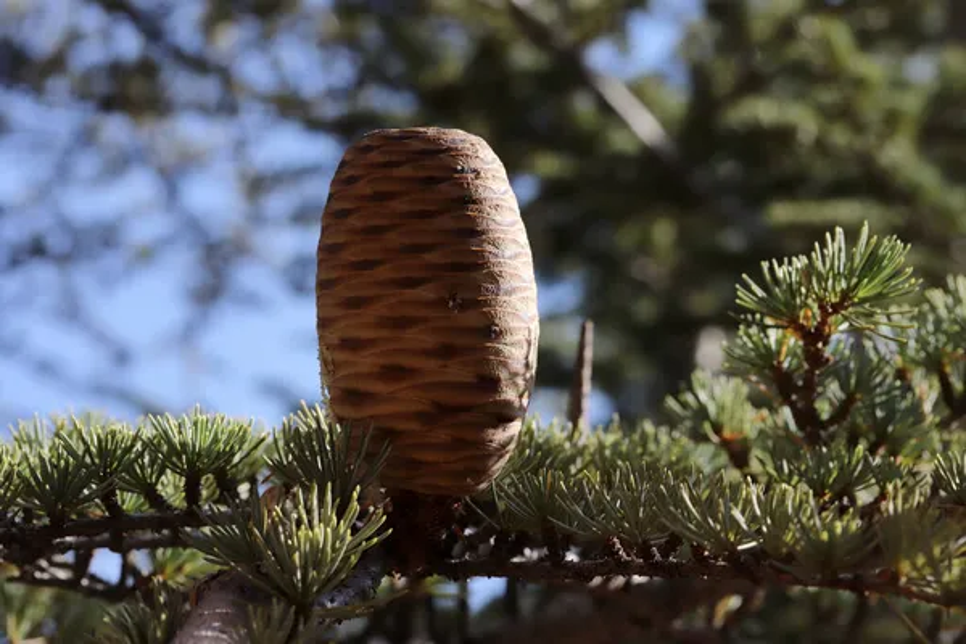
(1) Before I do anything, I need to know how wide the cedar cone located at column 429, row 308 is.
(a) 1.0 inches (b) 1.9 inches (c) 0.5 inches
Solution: b
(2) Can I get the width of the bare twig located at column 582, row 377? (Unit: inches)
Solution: 0.2 inches.
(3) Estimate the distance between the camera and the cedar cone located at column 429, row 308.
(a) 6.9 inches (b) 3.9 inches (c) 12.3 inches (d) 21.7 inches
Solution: c
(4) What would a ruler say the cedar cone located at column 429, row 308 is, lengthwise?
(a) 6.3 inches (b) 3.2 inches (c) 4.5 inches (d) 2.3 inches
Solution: b
